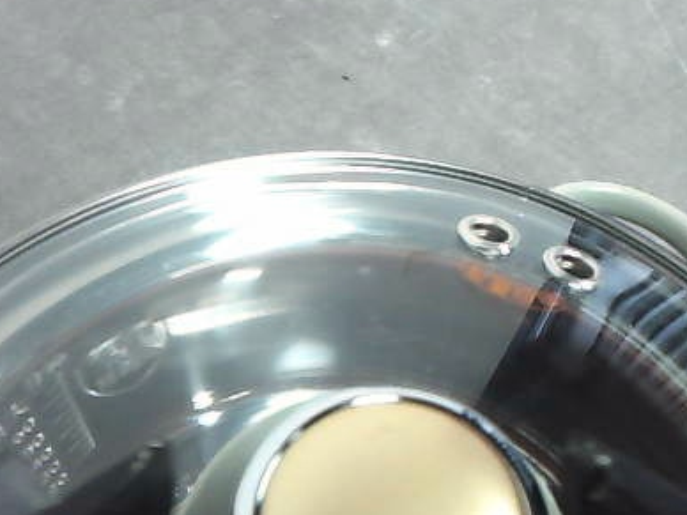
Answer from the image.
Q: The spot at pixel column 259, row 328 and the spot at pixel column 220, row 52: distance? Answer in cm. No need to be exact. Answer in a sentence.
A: The real-world distance between the spot at pixel column 259, row 328 and the spot at pixel column 220, row 52 is approximately 32 centimetres.
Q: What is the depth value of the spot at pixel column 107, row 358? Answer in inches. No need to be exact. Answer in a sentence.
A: In this image, the depth of the spot at pixel column 107, row 358 is roughly 7 inches.
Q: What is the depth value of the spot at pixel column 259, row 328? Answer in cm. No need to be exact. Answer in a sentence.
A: The camera sees the spot at pixel column 259, row 328 at a depth of 18 centimetres.
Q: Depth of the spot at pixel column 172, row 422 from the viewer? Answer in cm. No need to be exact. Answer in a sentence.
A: The spot at pixel column 172, row 422 lies at roughly 17 centimetres from the camera.
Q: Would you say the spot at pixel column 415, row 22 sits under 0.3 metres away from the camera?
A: no
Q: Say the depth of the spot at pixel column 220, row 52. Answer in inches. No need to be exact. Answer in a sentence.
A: The spot at pixel column 220, row 52 has a depth from the camera of 18 inches.
